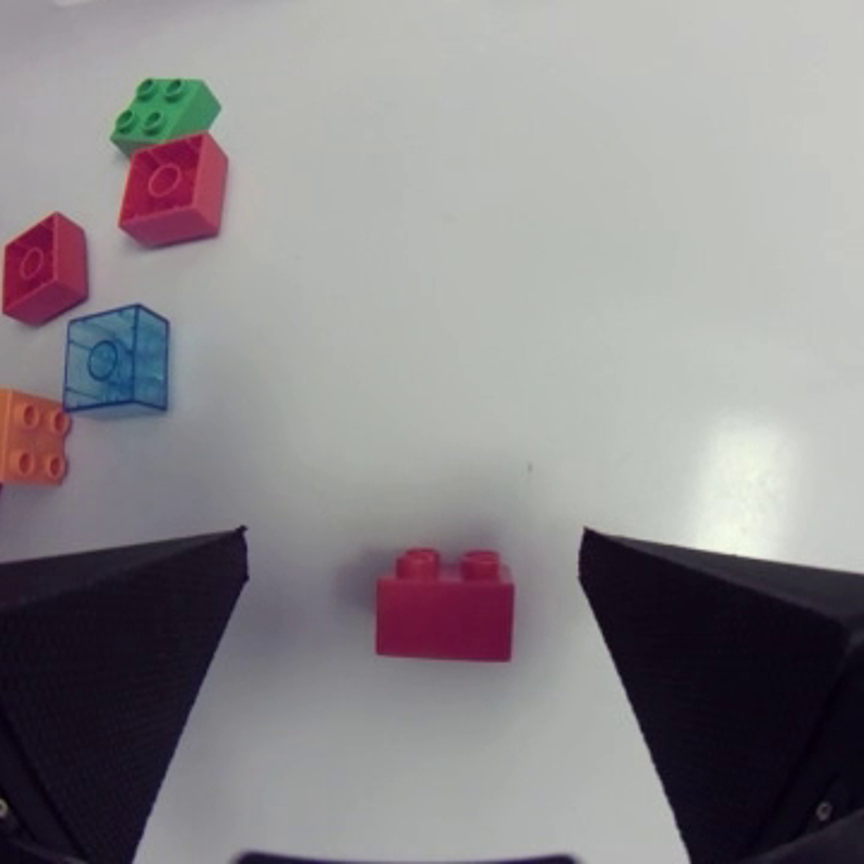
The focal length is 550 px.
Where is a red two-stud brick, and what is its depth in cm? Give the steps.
Pixel: (447, 603)
Edges: (374, 601), (511, 607)
Size in pixels = sqrt((511 - 374)^2 + (607 - 601)^2) = 137 px
Actual size: about 3.1 cm
Distance = focal length * actual size / size in pixels = 550 * 3.1 / 137 = 12.4 cm
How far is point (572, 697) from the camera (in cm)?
13.9
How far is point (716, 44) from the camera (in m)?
0.167
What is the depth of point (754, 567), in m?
0.063
